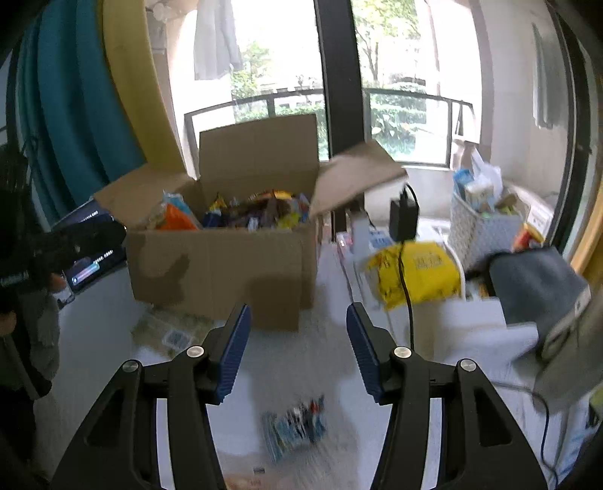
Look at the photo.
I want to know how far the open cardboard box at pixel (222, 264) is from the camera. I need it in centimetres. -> 24.9 cm
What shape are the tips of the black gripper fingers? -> They are tapered, narrowing to a point at the top.
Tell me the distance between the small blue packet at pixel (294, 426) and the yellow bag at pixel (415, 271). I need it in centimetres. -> 20.7 cm
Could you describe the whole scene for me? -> A black two-fingered gripper reaches over a white surface where a small shiny packet lies. Behind it is a cardboard box full of colourful packets, with a yellow bag and a light-coloured basket to the right. Bright windows with a railing and greenery outside fill the background, and teal and yellow curtains hang on the left.
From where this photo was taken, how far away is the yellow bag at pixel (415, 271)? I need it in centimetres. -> 24.4 cm
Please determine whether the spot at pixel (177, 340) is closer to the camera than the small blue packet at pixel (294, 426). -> no
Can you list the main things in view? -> Cardboard box, shiny packet, yellow bag, basket, curtains, windows, black gripper fingers
